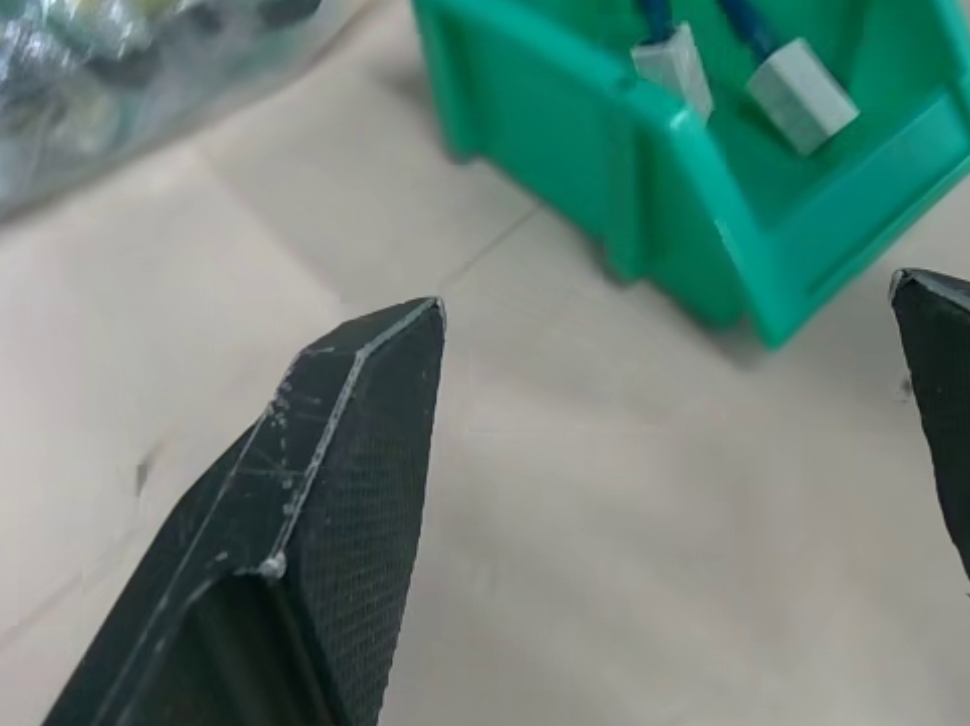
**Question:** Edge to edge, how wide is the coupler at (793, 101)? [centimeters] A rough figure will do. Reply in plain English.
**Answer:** The width across the coupler at (793, 101) works out to 2 centimeters.

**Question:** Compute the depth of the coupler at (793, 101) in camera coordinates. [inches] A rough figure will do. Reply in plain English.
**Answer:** Looking through the camera, the coupler at (793, 101) is about 10 inches away.

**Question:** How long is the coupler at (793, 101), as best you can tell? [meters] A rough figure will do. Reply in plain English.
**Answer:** The longest side of the coupler at (793, 101) is approximately 0.03 meters.

